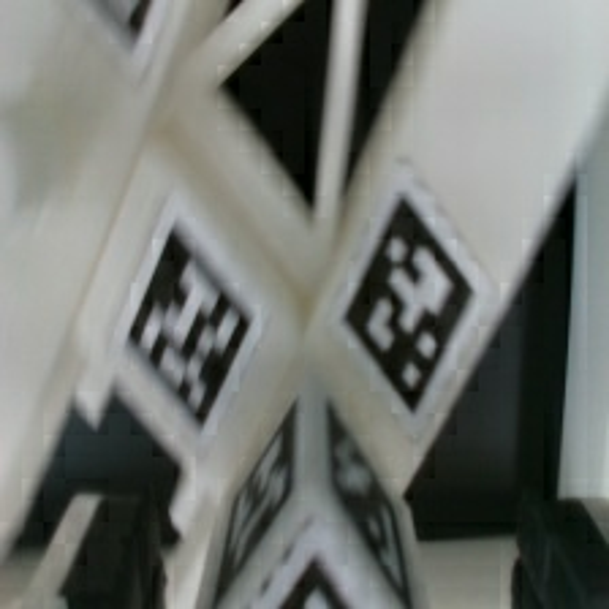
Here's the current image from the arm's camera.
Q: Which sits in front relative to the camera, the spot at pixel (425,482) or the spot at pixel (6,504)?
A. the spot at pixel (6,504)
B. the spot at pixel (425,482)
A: A. the spot at pixel (6,504)
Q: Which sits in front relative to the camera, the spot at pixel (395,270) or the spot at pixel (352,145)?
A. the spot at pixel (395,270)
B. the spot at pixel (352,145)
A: A. the spot at pixel (395,270)
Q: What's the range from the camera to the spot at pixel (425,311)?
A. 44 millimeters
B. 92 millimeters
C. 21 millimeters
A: B. 92 millimeters
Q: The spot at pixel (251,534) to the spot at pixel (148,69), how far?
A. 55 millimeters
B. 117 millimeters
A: A. 55 millimeters
